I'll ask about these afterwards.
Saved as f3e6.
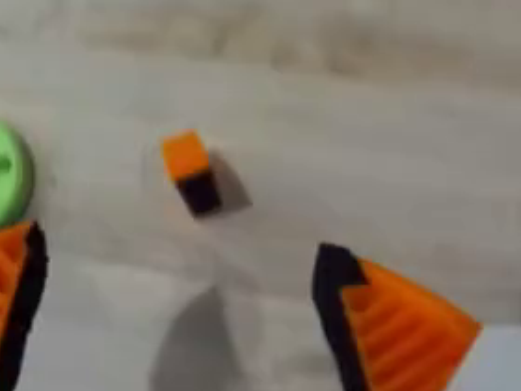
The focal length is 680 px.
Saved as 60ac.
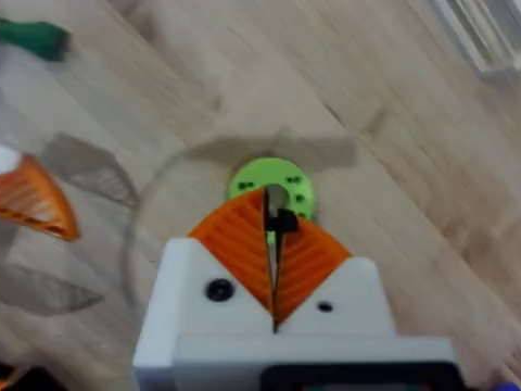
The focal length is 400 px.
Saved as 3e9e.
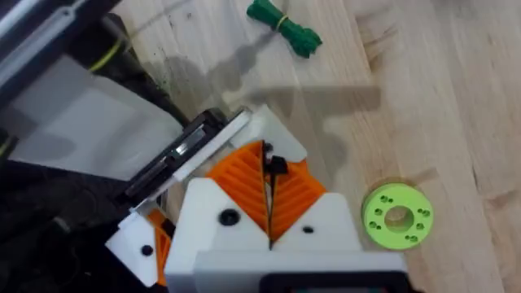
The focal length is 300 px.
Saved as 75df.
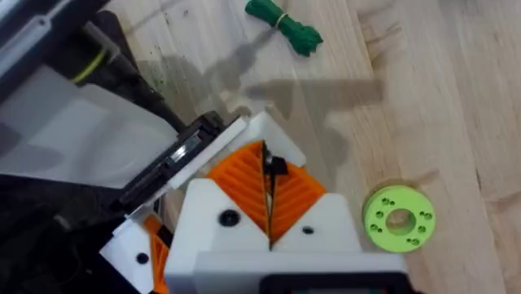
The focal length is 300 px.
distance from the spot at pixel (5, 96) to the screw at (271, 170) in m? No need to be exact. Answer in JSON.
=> {"result_m": 0.13}
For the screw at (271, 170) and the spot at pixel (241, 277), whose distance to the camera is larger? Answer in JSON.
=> {"result": "screw at (271, 170)"}
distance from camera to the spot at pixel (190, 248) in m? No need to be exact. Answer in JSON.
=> {"result_m": 0.12}
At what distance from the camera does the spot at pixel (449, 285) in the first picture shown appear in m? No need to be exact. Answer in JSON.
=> {"result_m": 0.38}
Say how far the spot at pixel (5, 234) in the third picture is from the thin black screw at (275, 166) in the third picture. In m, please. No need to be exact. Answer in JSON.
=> {"result_m": 1.61}
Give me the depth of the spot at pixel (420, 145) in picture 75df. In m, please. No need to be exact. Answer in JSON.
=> {"result_m": 0.38}
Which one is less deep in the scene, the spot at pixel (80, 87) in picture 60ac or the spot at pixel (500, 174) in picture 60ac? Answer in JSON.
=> {"result": "spot at pixel (80, 87) in picture 60ac"}
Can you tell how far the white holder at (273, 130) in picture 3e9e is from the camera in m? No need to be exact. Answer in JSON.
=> {"result_m": 0.23}
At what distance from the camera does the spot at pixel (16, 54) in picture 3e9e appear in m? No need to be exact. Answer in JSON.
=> {"result_m": 0.11}
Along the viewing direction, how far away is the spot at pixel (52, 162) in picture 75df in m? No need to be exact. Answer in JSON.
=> {"result_m": 0.16}
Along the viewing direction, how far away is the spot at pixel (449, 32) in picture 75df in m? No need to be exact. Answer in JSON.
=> {"result_m": 0.36}
